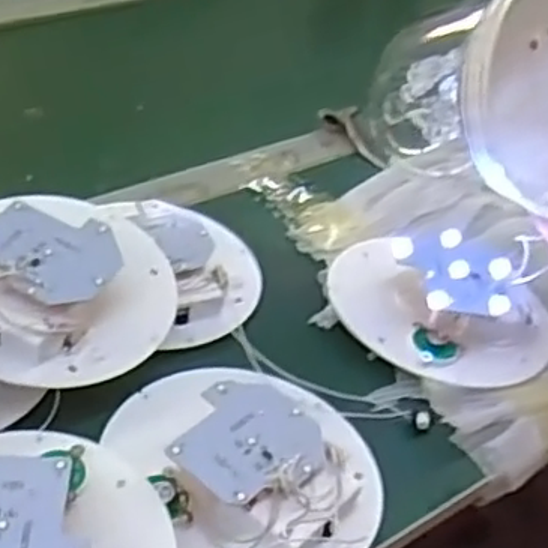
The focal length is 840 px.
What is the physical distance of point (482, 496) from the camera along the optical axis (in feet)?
1.62

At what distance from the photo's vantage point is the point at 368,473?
1.531ft

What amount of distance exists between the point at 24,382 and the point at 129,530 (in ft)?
0.35

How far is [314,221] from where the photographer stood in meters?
0.65

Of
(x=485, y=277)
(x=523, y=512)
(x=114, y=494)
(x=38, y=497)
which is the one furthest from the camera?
(x=523, y=512)

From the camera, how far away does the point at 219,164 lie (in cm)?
69.6

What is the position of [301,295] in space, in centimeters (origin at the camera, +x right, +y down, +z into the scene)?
(1.7, 1.6, 58.0)

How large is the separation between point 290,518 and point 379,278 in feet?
0.73

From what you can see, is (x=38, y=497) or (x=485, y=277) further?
(x=485, y=277)

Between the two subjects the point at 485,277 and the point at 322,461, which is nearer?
the point at 322,461

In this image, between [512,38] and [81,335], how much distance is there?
0.985 feet

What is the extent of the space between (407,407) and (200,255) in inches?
6.39

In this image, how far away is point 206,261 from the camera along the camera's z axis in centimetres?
55.3

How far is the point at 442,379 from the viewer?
53.2 cm

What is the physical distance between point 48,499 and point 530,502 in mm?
639

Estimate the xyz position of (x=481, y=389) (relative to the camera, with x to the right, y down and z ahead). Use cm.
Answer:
(12.7, 7.3, 53.8)

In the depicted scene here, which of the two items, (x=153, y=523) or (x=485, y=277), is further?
(x=485, y=277)

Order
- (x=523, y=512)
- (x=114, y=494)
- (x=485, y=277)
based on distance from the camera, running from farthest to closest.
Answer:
(x=523, y=512) > (x=485, y=277) > (x=114, y=494)

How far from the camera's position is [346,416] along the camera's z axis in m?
0.50

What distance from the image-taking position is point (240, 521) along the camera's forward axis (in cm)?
40.9

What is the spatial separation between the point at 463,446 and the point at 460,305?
101mm

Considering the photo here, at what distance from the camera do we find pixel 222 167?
2.269 ft

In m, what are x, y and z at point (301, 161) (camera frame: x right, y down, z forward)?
(0.020, -0.090, 0.718)
